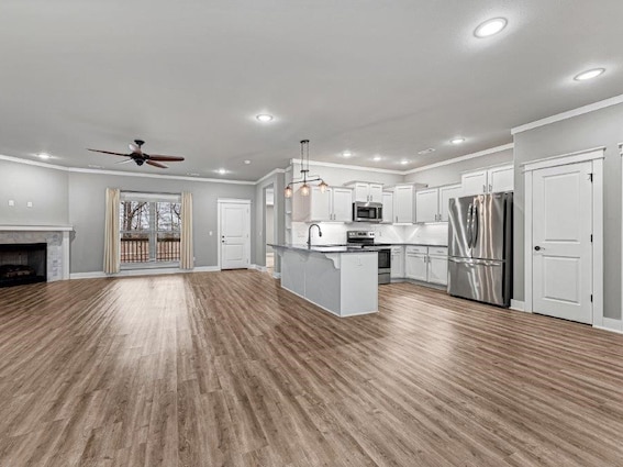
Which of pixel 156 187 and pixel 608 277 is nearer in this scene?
pixel 608 277

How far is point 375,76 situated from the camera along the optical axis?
10.1 feet

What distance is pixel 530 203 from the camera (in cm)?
447

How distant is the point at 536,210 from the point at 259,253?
277 inches

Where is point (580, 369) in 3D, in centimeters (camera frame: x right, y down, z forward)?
(236, 120, 266)

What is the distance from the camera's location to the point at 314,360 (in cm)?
275

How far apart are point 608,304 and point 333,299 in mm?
3395

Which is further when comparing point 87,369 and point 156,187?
point 156,187

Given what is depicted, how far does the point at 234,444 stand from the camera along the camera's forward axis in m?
1.64

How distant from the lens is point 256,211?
31.5 feet

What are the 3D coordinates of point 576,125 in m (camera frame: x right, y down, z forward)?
(3.52, -1.44, 4.04)

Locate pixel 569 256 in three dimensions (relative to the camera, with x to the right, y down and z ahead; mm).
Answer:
(3474, 314, 4081)

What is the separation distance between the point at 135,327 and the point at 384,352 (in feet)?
9.95

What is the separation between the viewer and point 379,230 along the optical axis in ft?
25.0

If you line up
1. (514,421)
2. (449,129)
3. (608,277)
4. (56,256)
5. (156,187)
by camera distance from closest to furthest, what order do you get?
(514,421) < (608,277) < (449,129) < (56,256) < (156,187)

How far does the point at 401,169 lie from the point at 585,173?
13.4 ft

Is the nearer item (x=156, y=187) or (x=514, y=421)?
(x=514, y=421)

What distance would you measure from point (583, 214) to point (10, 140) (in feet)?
29.9

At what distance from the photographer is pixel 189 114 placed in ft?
13.1

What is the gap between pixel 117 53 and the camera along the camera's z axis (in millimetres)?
2548

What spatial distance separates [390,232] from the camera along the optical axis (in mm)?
7789

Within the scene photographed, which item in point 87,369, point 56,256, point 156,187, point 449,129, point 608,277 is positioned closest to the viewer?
point 87,369

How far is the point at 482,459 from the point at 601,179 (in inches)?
156
